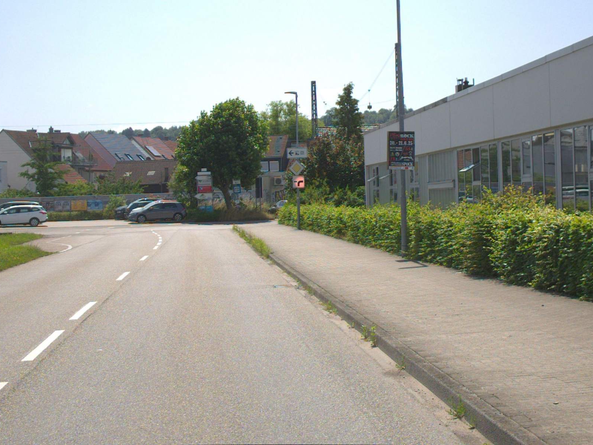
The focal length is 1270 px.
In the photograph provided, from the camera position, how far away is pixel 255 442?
8.08 metres

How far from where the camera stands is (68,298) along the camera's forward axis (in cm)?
2068

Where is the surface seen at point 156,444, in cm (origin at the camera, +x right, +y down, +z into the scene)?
(-89, 140, 808)

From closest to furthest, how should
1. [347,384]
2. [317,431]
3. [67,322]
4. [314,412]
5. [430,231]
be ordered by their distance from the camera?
[317,431]
[314,412]
[347,384]
[67,322]
[430,231]

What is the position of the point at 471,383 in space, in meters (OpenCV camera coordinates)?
(1.32, 1.21, 9.60)

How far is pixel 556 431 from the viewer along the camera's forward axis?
7.57 metres

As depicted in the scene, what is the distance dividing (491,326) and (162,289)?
981 centimetres

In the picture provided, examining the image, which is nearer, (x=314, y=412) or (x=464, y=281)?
(x=314, y=412)

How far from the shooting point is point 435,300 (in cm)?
1717

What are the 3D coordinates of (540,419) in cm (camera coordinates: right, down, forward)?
(154, 124, 805)

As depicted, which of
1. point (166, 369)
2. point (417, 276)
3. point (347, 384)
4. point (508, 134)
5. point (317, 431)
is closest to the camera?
point (317, 431)

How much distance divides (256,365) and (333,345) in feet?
5.90

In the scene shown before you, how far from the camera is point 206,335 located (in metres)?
14.5

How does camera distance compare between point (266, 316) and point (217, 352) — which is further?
point (266, 316)

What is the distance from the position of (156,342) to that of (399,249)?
61.8 feet

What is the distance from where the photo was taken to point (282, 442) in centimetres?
809

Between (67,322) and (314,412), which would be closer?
(314,412)

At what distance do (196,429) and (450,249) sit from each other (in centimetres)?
1771

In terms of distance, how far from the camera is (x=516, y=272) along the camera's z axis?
19.3 meters

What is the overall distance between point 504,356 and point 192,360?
3.01 m

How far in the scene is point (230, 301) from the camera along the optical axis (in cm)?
1960

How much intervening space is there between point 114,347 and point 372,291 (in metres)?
6.78

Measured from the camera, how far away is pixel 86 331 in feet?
49.2
